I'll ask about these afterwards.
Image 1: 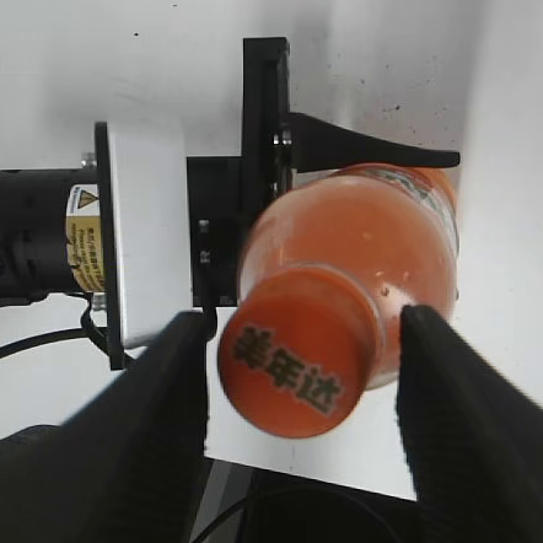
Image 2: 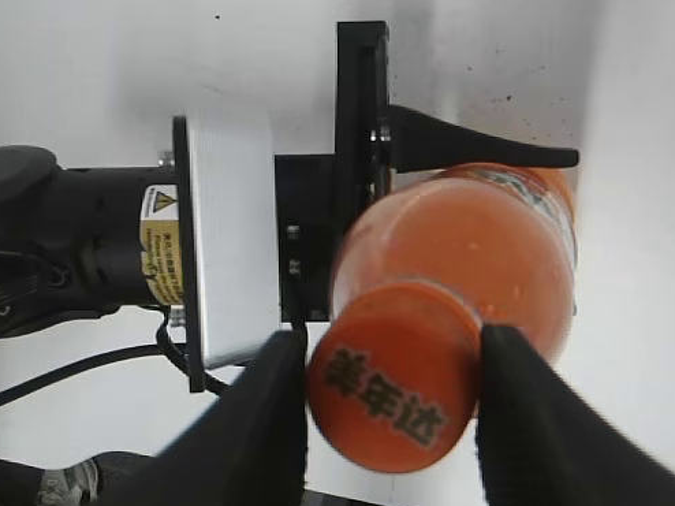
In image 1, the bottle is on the right.
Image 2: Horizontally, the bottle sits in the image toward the right.
